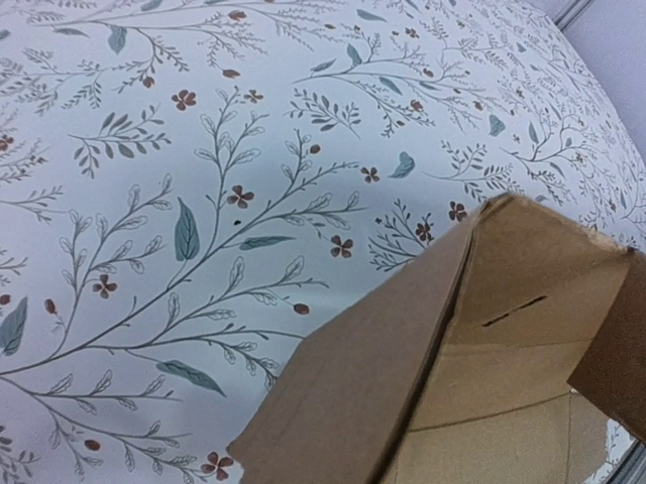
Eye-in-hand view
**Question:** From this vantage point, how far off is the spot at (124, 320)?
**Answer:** 146 mm

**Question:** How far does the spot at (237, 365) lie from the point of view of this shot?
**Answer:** 155 mm

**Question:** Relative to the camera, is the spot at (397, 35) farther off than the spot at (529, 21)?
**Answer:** no

